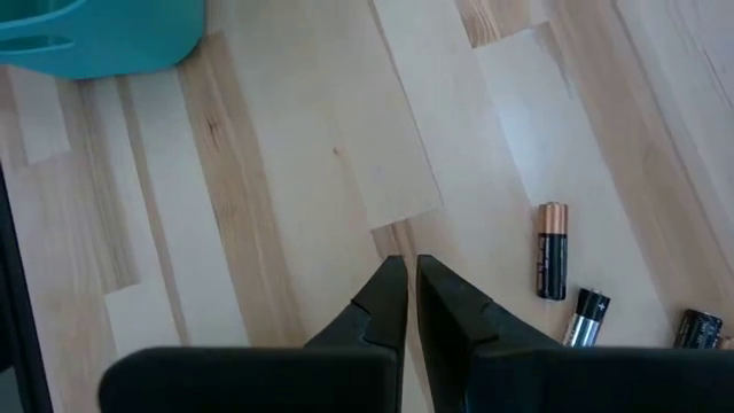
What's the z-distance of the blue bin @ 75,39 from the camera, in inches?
7.2 in
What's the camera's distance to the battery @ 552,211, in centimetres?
19.1 cm
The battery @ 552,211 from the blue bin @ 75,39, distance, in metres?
0.256 m
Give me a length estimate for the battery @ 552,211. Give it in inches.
1.9 in
